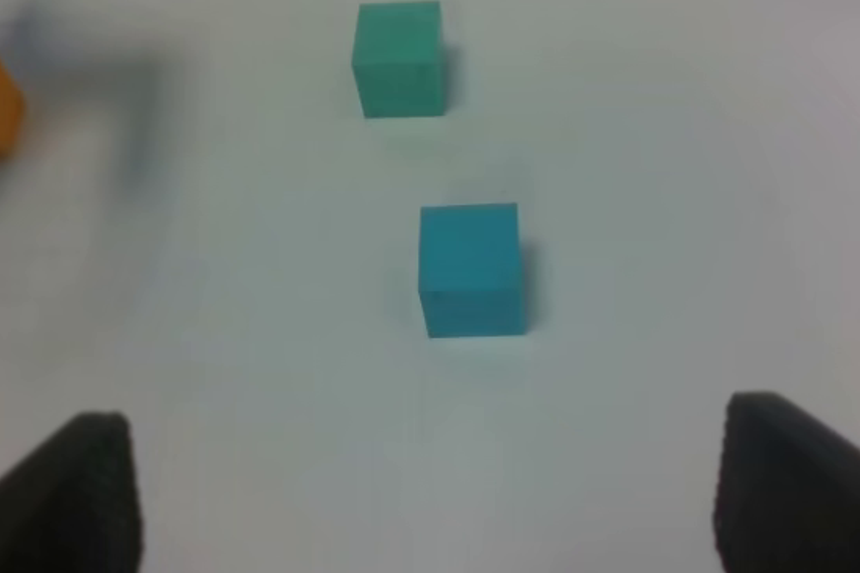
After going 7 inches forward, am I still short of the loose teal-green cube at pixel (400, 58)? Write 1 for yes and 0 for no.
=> 1
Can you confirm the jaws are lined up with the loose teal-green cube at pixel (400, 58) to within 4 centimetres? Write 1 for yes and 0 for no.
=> 1
